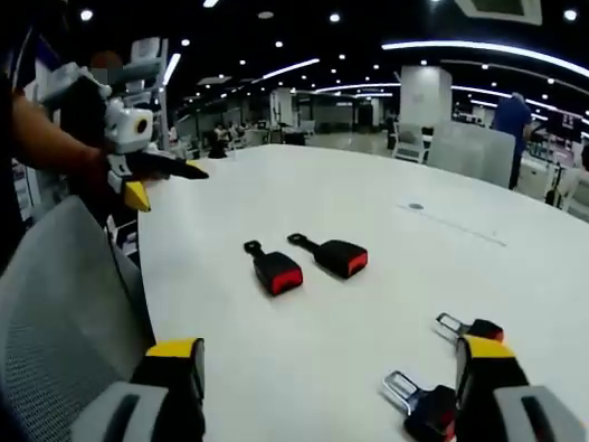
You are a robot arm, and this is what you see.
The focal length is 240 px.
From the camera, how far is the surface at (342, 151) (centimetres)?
The camera is 136.3 centimetres from the surface at (342, 151).

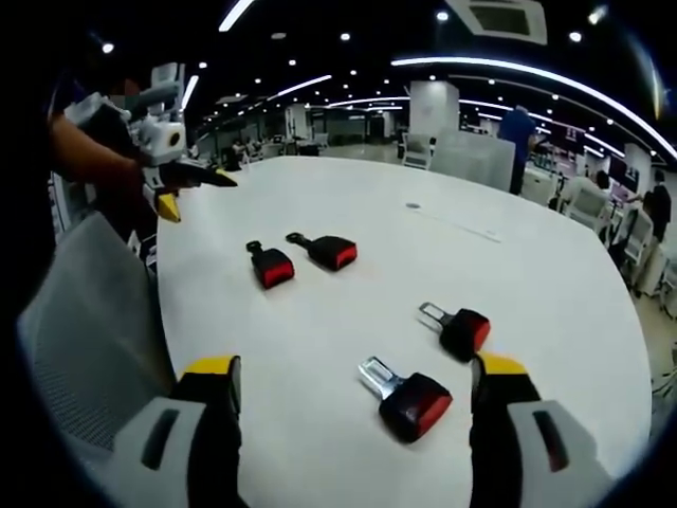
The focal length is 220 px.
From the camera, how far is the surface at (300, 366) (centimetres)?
The camera is 19.8 centimetres from the surface at (300, 366).

